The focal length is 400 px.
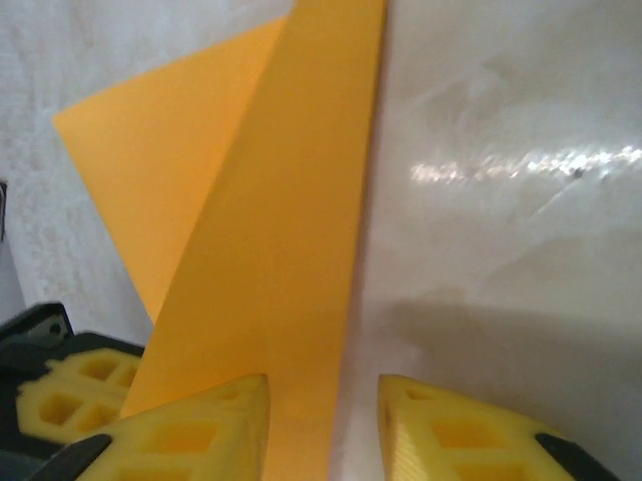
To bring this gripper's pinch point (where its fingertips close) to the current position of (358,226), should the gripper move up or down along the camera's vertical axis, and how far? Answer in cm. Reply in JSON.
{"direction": "up", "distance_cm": 4.0}

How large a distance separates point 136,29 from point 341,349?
0.149m

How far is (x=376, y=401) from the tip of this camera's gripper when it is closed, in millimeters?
21

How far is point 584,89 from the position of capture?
0.198 feet

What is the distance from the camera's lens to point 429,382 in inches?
3.66

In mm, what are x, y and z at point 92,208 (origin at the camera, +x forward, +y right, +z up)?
(247, -144, 23)

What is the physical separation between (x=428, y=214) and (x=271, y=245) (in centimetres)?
3.9

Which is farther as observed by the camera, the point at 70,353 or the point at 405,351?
the point at 70,353

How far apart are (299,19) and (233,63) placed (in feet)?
0.105

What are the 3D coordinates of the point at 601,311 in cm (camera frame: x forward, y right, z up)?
(6.5, 4.7, -1.1)

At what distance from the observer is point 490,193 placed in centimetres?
7.4

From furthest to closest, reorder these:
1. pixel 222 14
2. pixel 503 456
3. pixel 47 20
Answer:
pixel 47 20 > pixel 222 14 > pixel 503 456

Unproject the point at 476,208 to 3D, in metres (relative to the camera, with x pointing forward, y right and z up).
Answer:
(0.076, 0.030, 0.007)

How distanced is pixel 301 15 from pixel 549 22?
2.00 inches

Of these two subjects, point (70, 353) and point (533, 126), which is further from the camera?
point (70, 353)

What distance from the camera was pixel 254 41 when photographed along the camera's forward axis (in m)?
0.107

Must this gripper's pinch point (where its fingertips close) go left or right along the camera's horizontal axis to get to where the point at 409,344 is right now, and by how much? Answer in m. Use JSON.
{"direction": "right", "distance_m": 0.021}

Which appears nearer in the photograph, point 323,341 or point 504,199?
point 504,199

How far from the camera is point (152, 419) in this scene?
6.9cm

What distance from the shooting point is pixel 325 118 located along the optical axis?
3.55 inches

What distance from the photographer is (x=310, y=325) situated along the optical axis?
4.05 inches

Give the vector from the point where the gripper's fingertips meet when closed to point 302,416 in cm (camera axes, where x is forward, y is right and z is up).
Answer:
(1.7, -0.6, -1.3)

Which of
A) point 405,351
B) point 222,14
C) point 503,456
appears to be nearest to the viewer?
point 503,456

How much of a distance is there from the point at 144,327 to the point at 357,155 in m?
0.186

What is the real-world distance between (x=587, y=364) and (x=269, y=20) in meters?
0.107

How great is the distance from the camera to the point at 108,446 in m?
0.061

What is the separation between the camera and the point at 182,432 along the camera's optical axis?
0.234 feet
